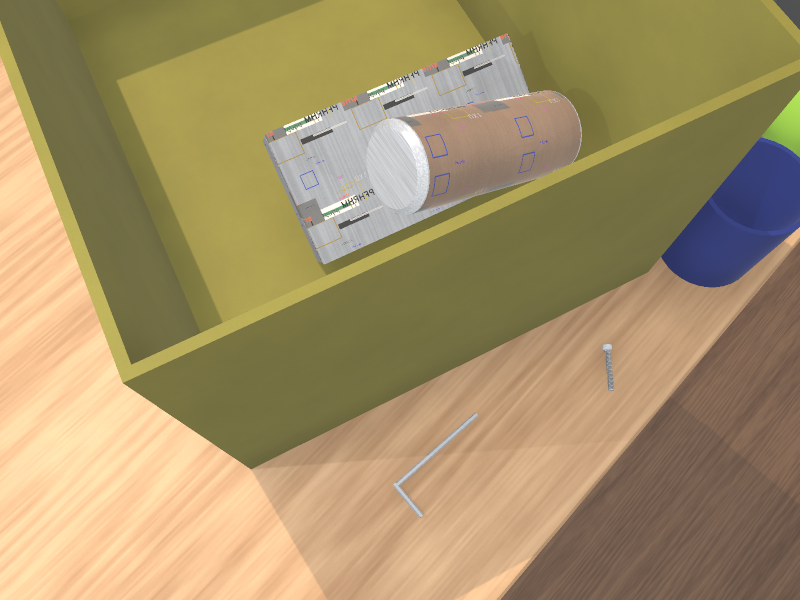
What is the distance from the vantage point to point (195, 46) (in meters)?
0.56

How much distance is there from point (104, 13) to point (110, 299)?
41.4 cm

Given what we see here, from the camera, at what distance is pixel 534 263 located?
34.4 cm

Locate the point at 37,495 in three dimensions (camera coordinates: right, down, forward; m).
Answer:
(-0.226, 0.122, 0.438)

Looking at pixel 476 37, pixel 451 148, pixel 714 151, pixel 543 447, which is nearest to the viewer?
pixel 714 151

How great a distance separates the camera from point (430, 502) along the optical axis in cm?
43.7

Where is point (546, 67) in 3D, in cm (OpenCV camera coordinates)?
(10.2, -16.2, 48.9)

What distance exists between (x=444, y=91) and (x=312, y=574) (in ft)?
1.03

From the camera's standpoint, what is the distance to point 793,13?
1503 mm

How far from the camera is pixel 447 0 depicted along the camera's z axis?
0.58 meters

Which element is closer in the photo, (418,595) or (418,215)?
(418,595)

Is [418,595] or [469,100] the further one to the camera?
[469,100]

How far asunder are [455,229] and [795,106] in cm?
34.1

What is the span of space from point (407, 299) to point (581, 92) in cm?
23.9

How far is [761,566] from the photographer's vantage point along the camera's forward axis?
1268 mm

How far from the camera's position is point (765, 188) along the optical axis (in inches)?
18.32

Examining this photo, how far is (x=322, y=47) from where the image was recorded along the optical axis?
21.99 inches
